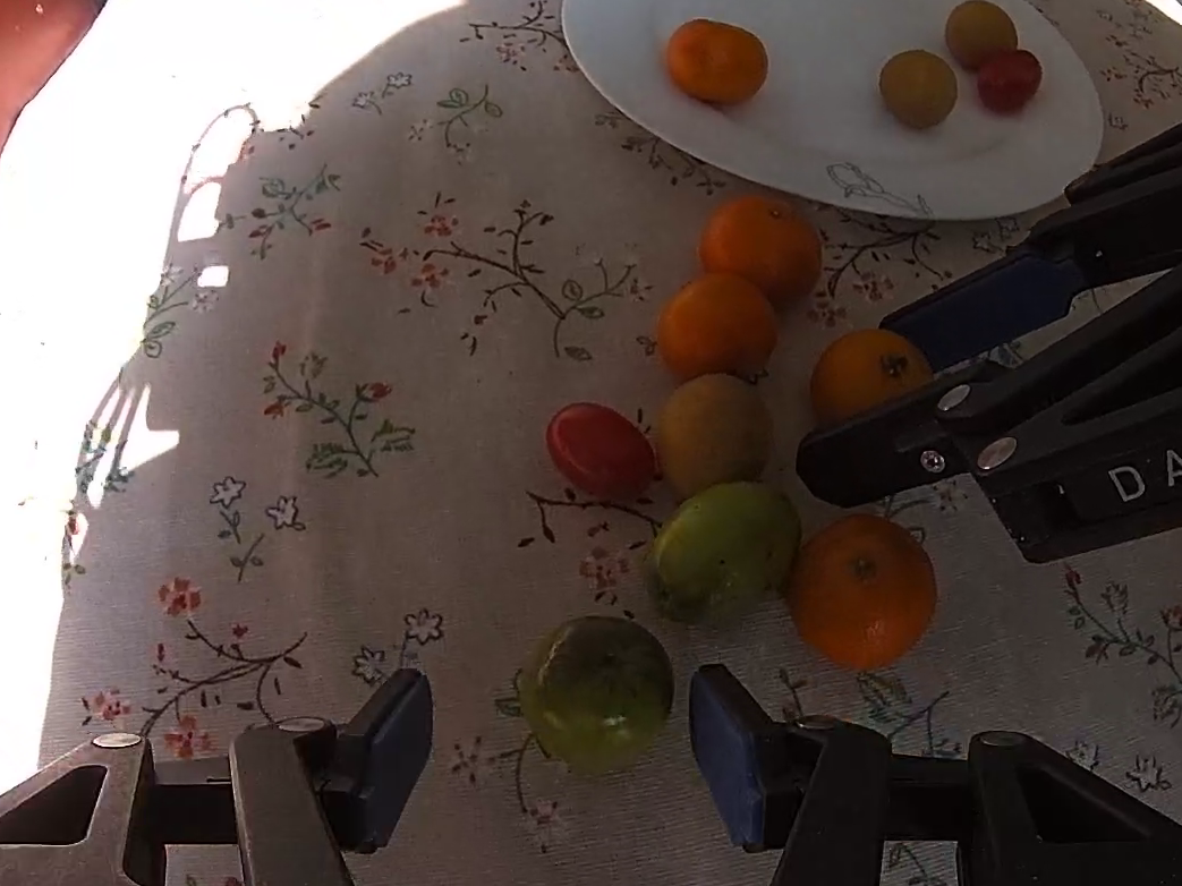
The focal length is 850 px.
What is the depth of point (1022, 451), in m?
0.108
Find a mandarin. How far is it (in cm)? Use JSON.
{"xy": [867, 373], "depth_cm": 18.4}
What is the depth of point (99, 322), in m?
0.235
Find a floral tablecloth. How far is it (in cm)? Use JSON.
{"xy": [360, 337], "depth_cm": 22.5}
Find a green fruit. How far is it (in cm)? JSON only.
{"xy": [595, 693], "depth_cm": 14.8}
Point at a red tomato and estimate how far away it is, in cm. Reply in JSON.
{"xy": [601, 450], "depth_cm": 19.1}
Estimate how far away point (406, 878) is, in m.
0.158
